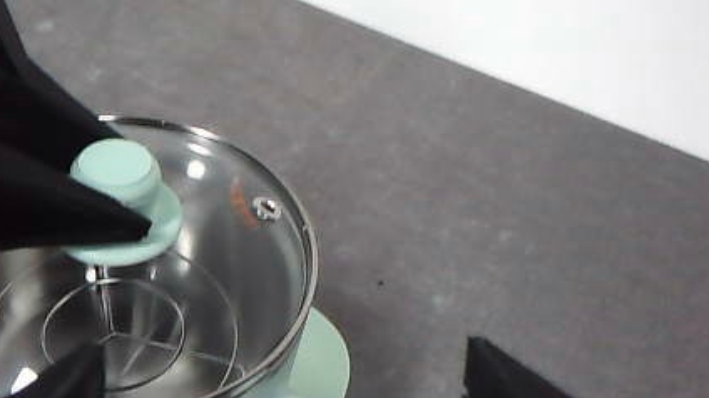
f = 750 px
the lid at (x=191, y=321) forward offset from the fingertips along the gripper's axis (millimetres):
179
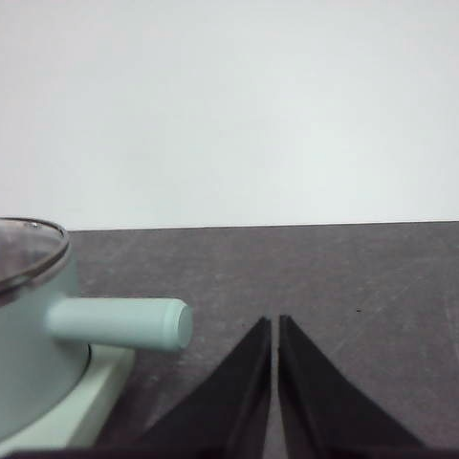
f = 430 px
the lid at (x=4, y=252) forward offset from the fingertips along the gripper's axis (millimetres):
190
